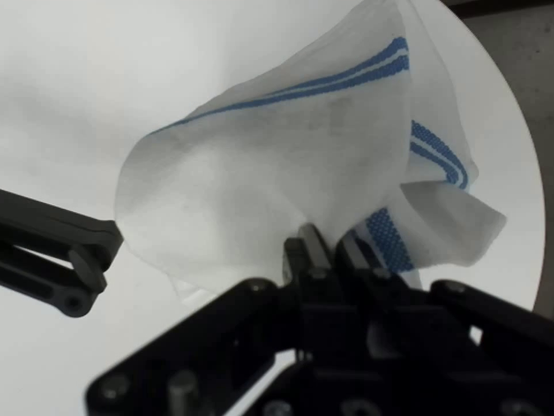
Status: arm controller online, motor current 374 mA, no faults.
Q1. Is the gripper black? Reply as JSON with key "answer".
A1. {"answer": "yes"}

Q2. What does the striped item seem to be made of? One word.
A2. Fabric

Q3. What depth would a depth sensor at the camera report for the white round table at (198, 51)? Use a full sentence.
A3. The distance from the camera to the white round table at (198, 51) is 489 mm.

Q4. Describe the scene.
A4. A white cloth with blue stripes lies partly folded on a round white table. A black robotic gripper reaches in from the bottom, with its fingertips at the cloth. Another black mechanical part enters from the left.

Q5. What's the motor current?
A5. 374 mA

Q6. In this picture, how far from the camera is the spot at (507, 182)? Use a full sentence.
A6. Along the camera's viewing axis, the spot at (507, 182) is 545 mm out.

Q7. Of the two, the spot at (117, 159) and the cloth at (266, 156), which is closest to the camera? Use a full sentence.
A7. Of the spot at (117, 159) and the cloth at (266, 156), nearest the camera position is the cloth at (266, 156).

